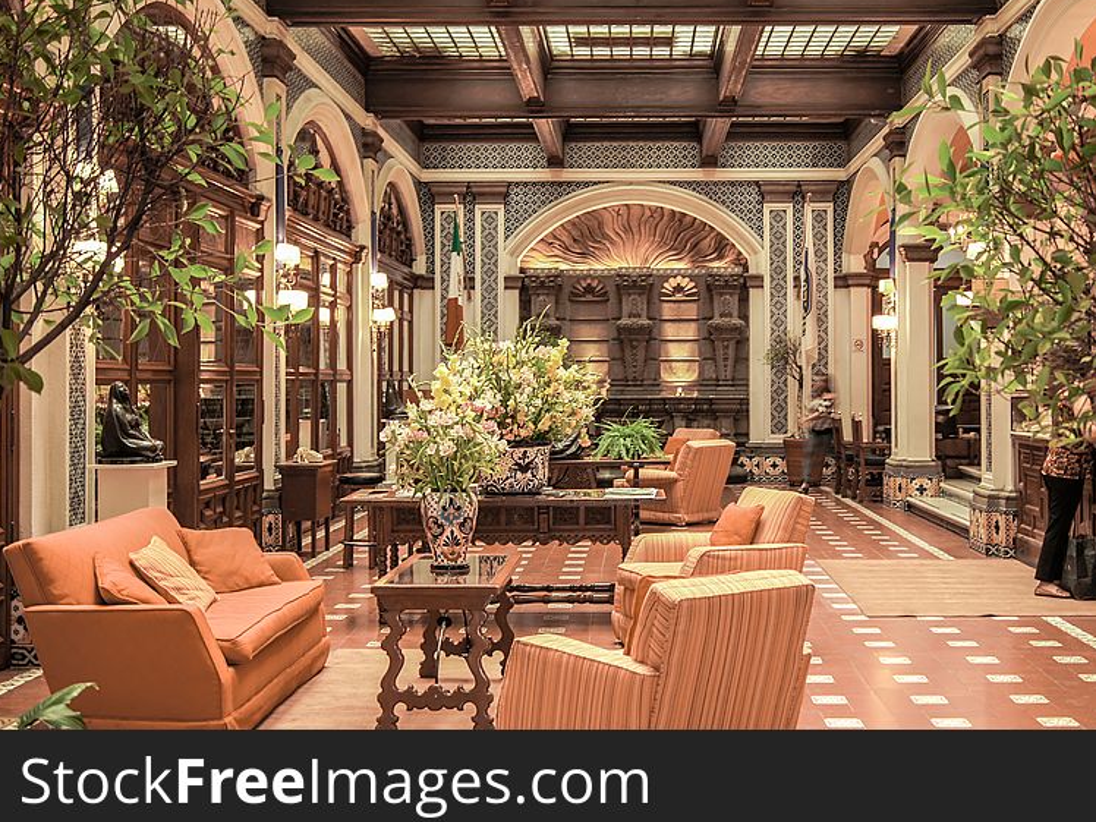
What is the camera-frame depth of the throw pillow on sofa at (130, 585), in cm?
455.1
